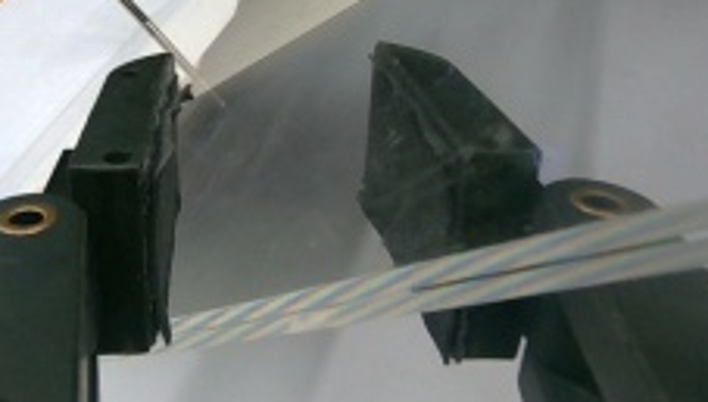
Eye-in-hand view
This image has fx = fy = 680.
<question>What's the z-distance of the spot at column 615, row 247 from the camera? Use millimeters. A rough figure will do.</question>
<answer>I'd say 77 mm.</answer>
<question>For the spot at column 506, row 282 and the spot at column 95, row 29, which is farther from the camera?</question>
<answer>The spot at column 95, row 29, by depth.</answer>
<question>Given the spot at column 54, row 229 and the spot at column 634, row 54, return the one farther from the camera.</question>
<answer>It would be the spot at column 634, row 54.</answer>
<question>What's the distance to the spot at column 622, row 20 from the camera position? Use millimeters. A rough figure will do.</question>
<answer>308 mm from the camera.</answer>
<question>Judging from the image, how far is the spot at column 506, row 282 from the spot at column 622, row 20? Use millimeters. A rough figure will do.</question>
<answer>I get 264 mm.</answer>
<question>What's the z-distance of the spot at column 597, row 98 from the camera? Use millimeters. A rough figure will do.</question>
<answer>The spot at column 597, row 98 sits about 273 mm away.</answer>
